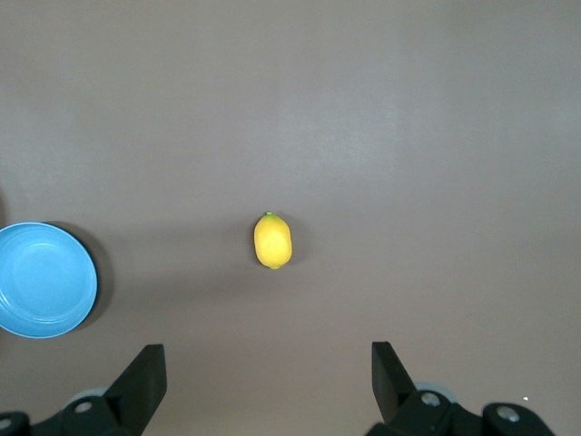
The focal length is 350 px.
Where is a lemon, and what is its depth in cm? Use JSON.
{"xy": [273, 244], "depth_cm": 54.1}
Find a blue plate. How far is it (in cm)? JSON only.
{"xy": [47, 270], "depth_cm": 59.4}
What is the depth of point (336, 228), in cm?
60.5
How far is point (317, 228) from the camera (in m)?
0.605
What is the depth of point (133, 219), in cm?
59.5
